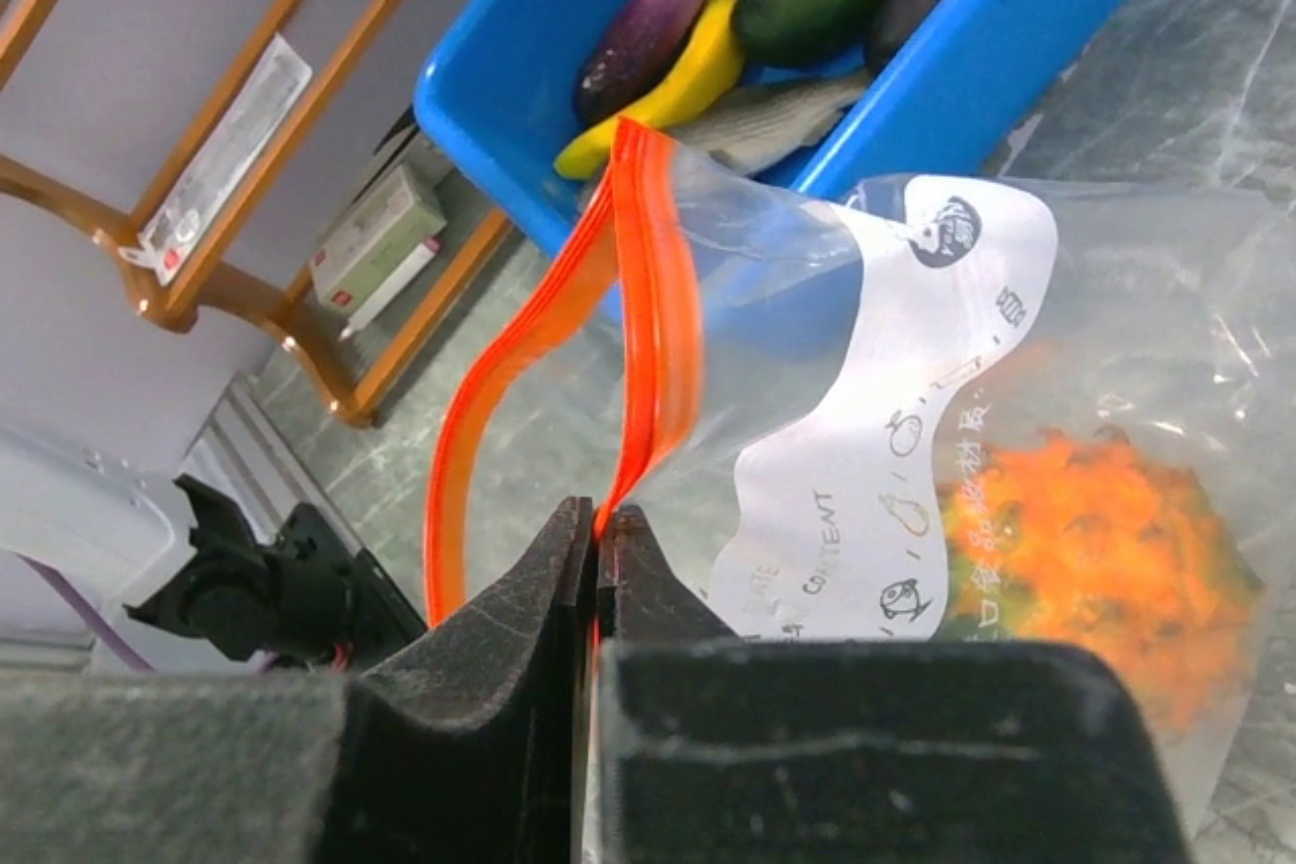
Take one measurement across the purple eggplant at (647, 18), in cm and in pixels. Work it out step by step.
True span ≈ 4.2 cm
Endpoints: (627, 5), (683, 42)
Span in the image = sqrt((683 - 627)^2 + (42 - 5)^2) = 67 px
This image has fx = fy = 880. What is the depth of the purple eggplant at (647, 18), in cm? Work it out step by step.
Depth = focal length * true span / span in the image = 880 * 4.2 / 67 = 55.2 cm
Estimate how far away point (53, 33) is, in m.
0.58
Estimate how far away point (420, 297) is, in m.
0.66
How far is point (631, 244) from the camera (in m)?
0.15
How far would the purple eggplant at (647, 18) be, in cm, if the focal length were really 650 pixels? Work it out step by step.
Depth = focal length * true span / span in the image = 650 * 4.2 / 67 = 40.7 cm
